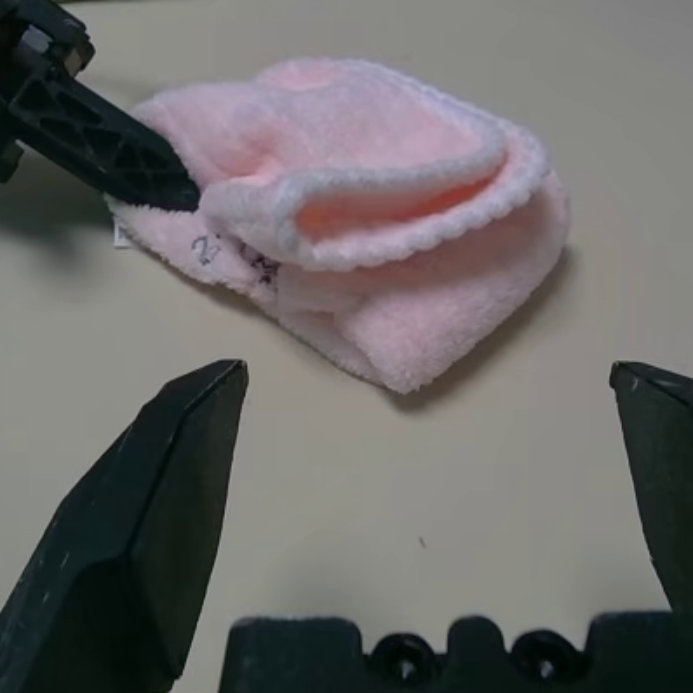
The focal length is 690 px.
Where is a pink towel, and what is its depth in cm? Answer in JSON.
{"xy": [382, 213], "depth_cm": 23.6}
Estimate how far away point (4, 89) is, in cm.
26.7
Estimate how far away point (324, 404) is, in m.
0.227
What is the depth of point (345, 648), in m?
0.062
